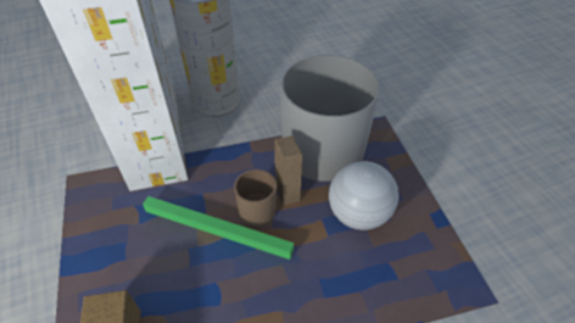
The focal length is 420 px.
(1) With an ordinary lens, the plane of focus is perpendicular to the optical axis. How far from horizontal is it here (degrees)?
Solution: 42
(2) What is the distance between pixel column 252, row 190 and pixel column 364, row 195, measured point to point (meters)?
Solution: 0.105
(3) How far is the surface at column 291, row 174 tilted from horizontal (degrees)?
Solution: 90
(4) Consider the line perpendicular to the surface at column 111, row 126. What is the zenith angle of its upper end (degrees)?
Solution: 90
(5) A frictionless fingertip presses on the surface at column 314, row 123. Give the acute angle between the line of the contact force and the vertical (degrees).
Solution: 90
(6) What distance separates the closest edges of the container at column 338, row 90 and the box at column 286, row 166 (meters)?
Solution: 0.012
